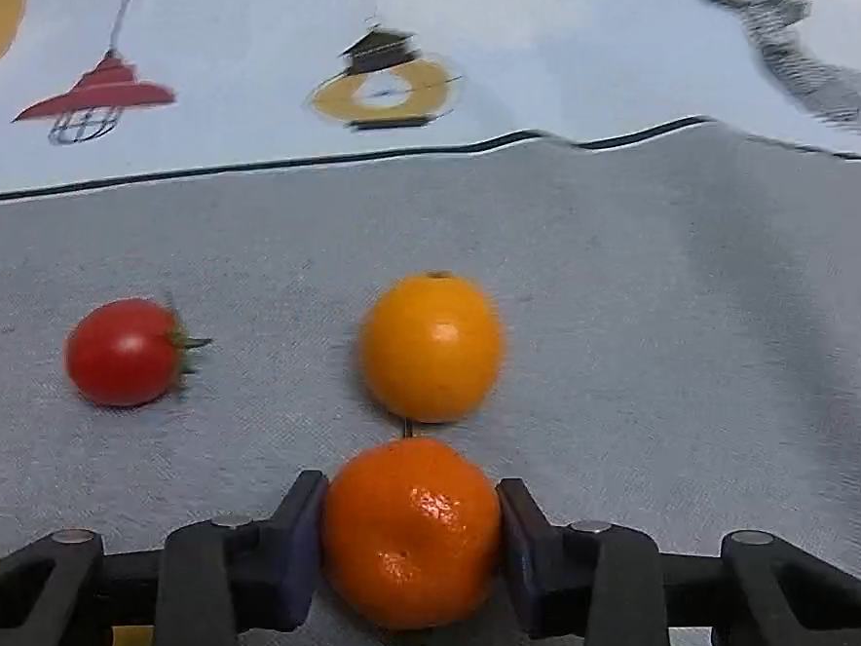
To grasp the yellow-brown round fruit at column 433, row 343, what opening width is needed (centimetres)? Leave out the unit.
3.5
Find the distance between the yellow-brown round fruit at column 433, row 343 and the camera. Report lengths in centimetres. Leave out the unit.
17.5
